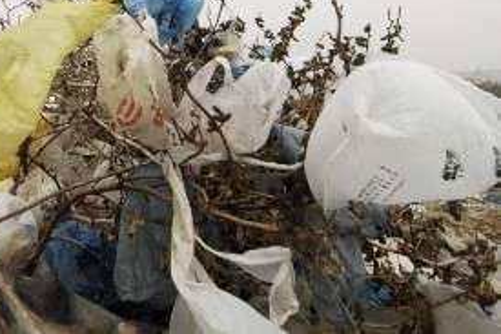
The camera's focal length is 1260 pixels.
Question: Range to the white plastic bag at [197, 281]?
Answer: Depth: 1.98 meters.

